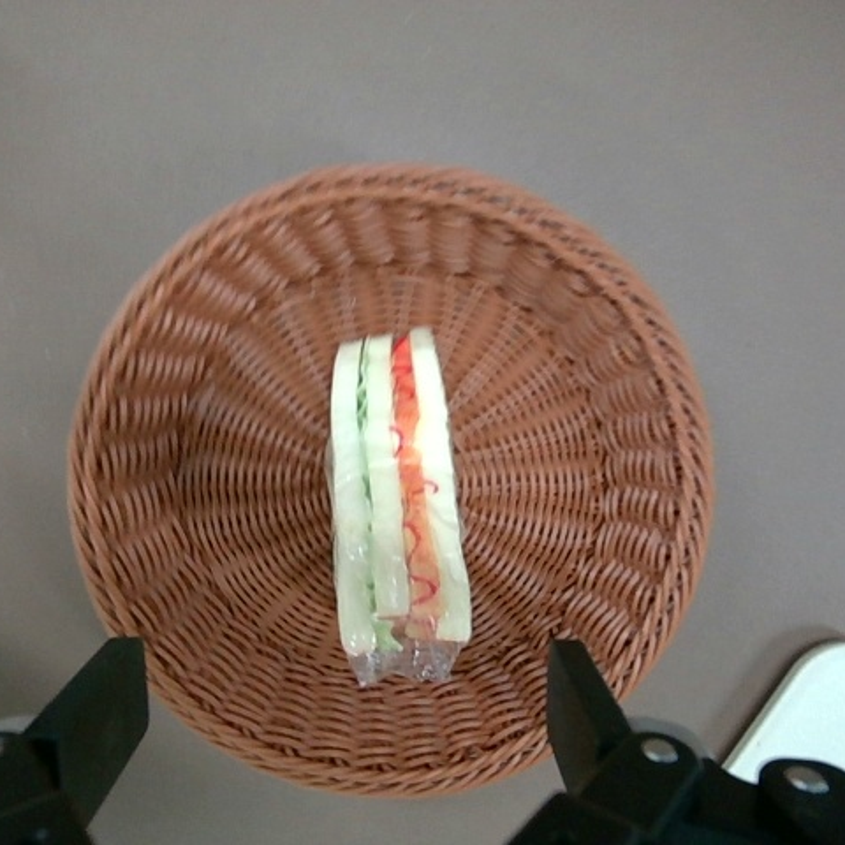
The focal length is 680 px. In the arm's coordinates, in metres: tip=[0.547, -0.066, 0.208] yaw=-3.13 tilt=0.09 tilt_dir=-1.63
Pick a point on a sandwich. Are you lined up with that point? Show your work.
Sandwich: pixel (393, 513)
Where the gripper would land: (367, 554)
Gap right in the image: about 0.010 m
Gap up in the image: about 0.013 m
Image right, in the arm's axes = (cos(yaw), sin(yaw)) = (cos(-3.13), sin(-3.13)) = (-1.000, -0.012)
Image up, in the arm's axes = (-sin(yaw), cos(yaw)) = (0.012, -1.000)
Move = gap right * image right + gap up * image up = 0.010 * (-1.000, -0.012) + 0.013 * (0.012, -1.000) = (-0.010, -0.013) m
Goal = tip + move = (0.547, -0.066) + (-0.010, -0.013) = (0.537, -0.079) m
Distance to move = sqrt((-0.010)^2 + (-0.013)^2) = 0.016 m
Lined up (within 0.02 m)? 0.016 < 0.02, so yes
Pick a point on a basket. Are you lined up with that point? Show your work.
Basket: pixel (187, 352)
Where the gripper would land: (367, 554)
Gap right in the image: about -0.089 m
Gap up in the image: about 0.078 m
Image right, in the arm's axes = (cos(yaw), sin(yaw)) = (cos(-3.13), sin(-3.13)) = (-1.000, -0.012)
Image up, in the arm's axes = (-sin(yaw), cos(yaw)) = (0.012, -1.000)
Move = gap right * image right + gap up * image up = -0.089 * (-1.000, -0.012) + 0.078 * (0.012, -1.000) = (0.090, -0.077) m
Goal = tip + move = (0.547, -0.066) + (0.090, -0.077) = (0.637, -0.143) m
Distance to move = sqrt(0.090^2 + (-0.077)^2) = 0.118 m
Lined up (within 0.02 m)? 0.118 >= 0.02, so no
